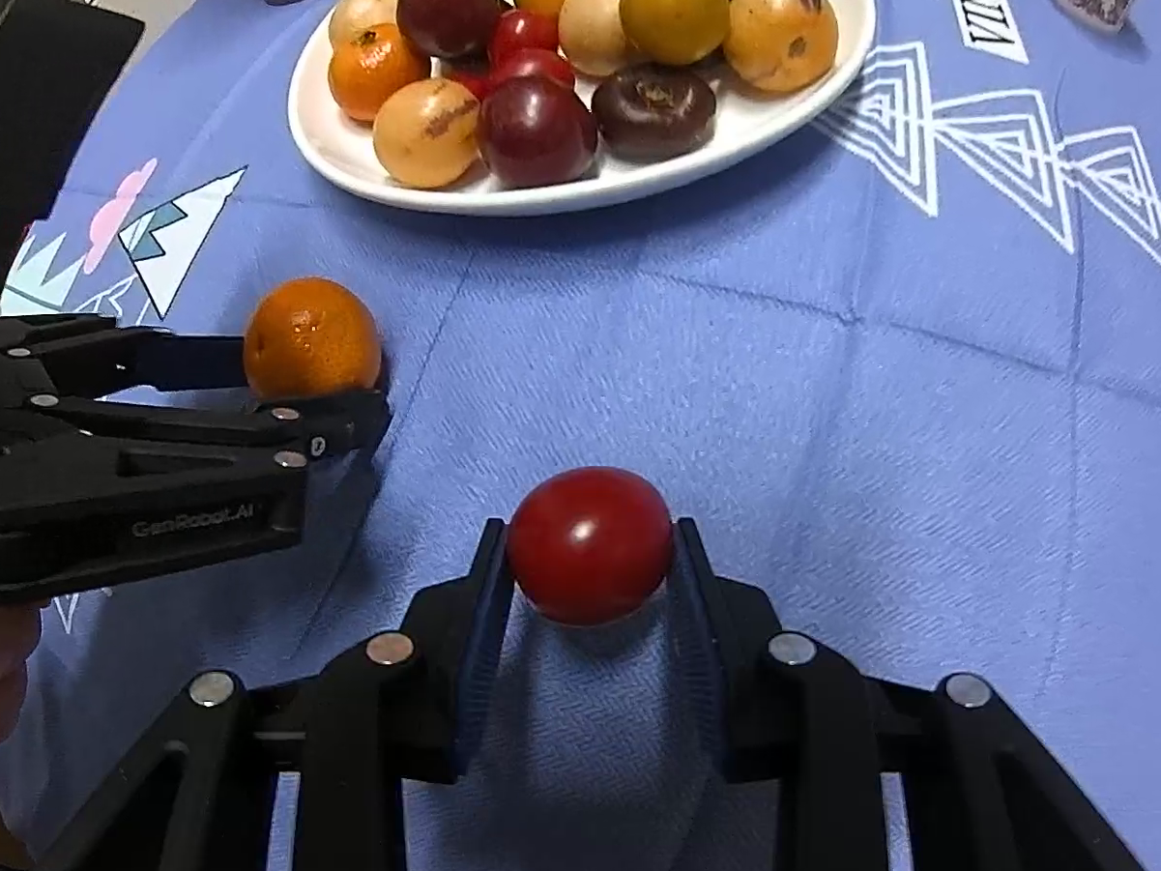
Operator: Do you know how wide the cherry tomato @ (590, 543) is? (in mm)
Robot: 32
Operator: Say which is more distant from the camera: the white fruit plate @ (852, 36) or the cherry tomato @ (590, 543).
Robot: white fruit plate
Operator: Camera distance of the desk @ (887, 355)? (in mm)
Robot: 166
